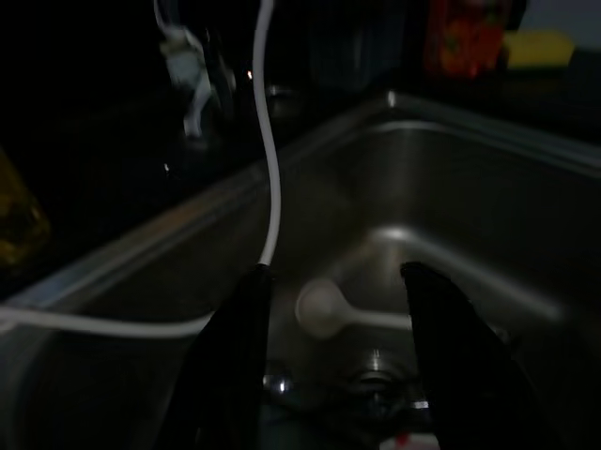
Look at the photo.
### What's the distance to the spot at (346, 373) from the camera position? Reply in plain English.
About 43.7 centimetres from the camera.

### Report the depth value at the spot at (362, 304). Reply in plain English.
The depth is 49.3 centimetres.

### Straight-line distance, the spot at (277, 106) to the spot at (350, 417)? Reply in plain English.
It's about 35.1 centimetres.

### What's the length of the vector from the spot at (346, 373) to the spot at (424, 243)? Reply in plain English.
Best guess: 22.0 centimetres.

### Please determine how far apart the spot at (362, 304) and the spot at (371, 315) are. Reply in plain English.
Approximately 1.9 centimetres.

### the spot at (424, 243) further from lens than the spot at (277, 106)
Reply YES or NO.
YES.

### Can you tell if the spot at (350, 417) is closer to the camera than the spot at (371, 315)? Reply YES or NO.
YES.

